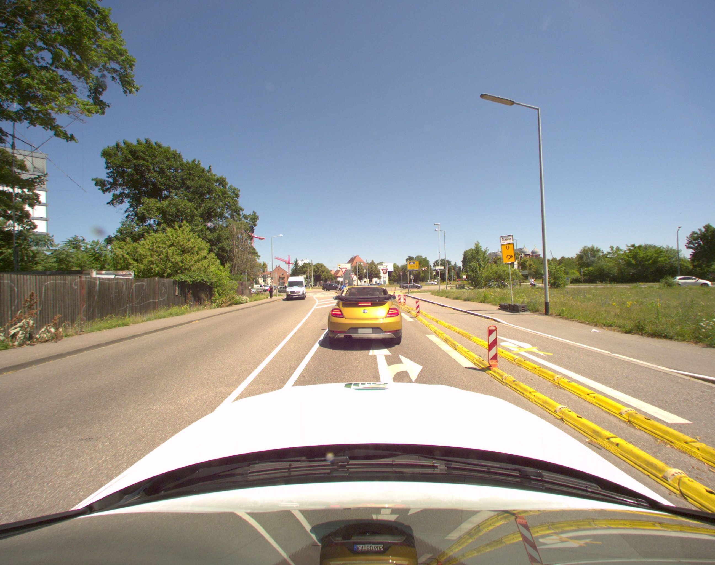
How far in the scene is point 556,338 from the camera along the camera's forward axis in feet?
22.8

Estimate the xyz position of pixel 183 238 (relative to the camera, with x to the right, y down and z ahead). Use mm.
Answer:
(-13689, -3227, 20440)

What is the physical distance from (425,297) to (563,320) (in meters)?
15.8

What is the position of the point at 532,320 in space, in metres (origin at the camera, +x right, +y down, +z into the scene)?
(6.26, 1.42, 9.85)

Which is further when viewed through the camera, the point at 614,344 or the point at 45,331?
the point at 45,331

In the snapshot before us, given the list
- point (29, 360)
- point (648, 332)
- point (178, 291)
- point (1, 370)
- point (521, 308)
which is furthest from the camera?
point (178, 291)

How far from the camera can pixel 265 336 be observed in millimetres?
8168

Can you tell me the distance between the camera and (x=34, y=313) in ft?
24.4

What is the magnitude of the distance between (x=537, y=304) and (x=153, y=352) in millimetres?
13778

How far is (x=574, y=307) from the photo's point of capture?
39.1 feet

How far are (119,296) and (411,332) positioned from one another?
40.2ft

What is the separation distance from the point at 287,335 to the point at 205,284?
46.5 feet

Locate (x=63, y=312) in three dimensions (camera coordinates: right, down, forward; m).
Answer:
(-10.15, 1.06, 9.07)

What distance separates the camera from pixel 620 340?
6515 mm

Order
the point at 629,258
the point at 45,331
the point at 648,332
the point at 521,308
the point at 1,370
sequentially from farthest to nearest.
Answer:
the point at 629,258 → the point at 521,308 → the point at 45,331 → the point at 648,332 → the point at 1,370

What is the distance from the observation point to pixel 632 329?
288 inches

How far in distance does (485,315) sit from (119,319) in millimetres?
15330

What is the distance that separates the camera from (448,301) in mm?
19049

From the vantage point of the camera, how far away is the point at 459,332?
7.89 meters

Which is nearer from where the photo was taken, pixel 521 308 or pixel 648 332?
pixel 648 332

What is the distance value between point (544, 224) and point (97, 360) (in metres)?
14.8

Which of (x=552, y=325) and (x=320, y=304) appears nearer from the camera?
(x=552, y=325)

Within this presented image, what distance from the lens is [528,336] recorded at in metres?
7.20
